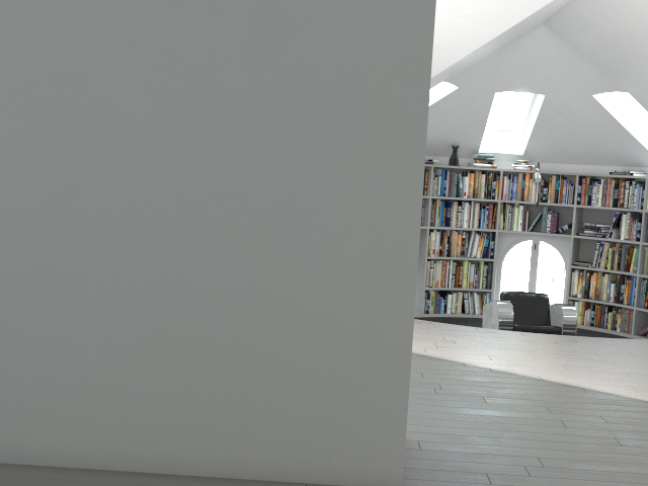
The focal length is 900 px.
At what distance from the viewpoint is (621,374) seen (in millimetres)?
5776

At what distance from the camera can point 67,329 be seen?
3.38 metres

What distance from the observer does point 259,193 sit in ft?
10.9

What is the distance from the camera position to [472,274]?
37.7 feet

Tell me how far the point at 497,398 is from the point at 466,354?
1.19 metres

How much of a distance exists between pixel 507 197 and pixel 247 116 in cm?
852

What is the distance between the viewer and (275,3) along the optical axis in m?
3.27

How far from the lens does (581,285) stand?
36.6 ft

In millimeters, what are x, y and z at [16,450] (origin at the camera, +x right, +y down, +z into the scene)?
(-1176, 793, 3423)

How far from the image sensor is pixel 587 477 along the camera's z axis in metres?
3.66

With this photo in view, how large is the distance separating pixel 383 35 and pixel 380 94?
210 millimetres

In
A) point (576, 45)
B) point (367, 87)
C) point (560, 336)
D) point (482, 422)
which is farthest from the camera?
point (576, 45)

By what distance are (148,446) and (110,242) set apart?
787 millimetres

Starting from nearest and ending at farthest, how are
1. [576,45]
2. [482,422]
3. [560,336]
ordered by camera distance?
1. [482,422]
2. [560,336]
3. [576,45]

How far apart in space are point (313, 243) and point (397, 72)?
70 cm

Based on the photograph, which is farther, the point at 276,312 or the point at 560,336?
the point at 560,336

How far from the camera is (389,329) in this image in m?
3.34

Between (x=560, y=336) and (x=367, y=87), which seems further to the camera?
(x=560, y=336)

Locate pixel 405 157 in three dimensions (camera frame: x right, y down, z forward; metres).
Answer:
(0.30, -0.31, 3.29)

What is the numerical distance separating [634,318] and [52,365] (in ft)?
28.3

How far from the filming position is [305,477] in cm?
340

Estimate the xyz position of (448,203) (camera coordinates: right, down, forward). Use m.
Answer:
(1.57, -0.51, 11.39)
